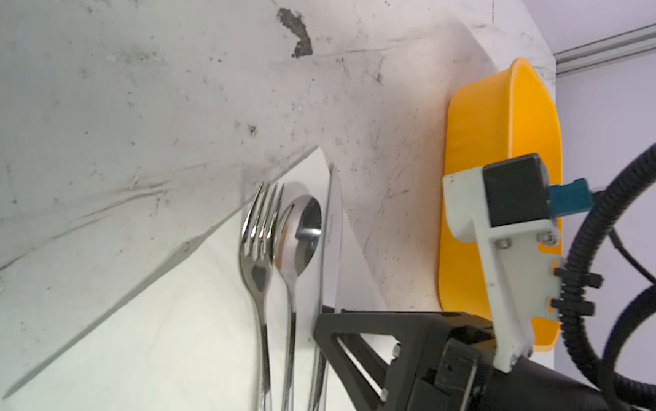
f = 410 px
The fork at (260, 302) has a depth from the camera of 22.4 cm.
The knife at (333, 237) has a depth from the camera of 27.3 cm.
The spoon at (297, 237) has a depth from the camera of 24.7 cm.
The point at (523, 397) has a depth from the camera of 17.3 cm.
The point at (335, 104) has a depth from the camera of 28.7 cm.
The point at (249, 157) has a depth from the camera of 22.8 cm.
